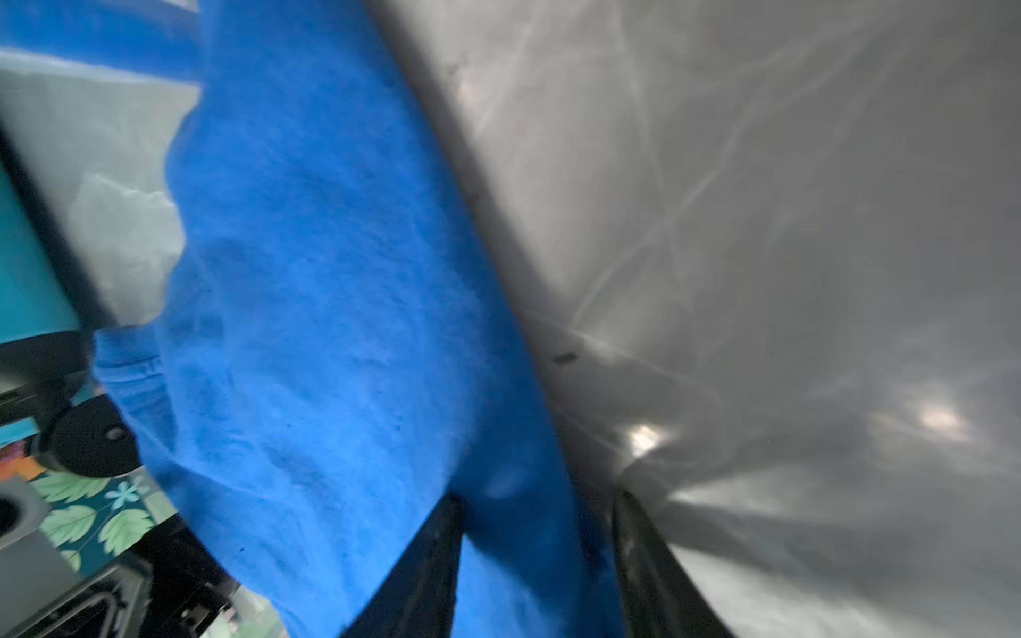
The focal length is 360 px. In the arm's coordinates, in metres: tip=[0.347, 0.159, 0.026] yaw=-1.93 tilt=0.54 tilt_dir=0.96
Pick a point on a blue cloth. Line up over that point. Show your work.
Blue cloth: at (324, 391)
Spot straight below the gripper: (529, 512)
Offset right in the picture: about -0.059 m
Offset up in the picture: about 0.025 m
Picture right, in the arm's axes = (cos(yaw), sin(yaw)) = (cos(-1.93), sin(-1.93)) = (-0.352, -0.936)
Picture up, in the arm's axes = (-sin(yaw), cos(yaw)) = (0.936, -0.352)
Move = offset right * picture right + offset up * picture up = -0.059 * (-0.352, -0.936) + 0.025 * (0.936, -0.352) = (0.044, 0.046) m
Goal = tip + move = (0.347, 0.159) + (0.044, 0.046) = (0.391, 0.205) m
Distance to move = sqrt(0.044^2 + 0.046^2) = 0.064 m
Lined up before the move (within 0.02 m)? 0.064 >= 0.02, so no
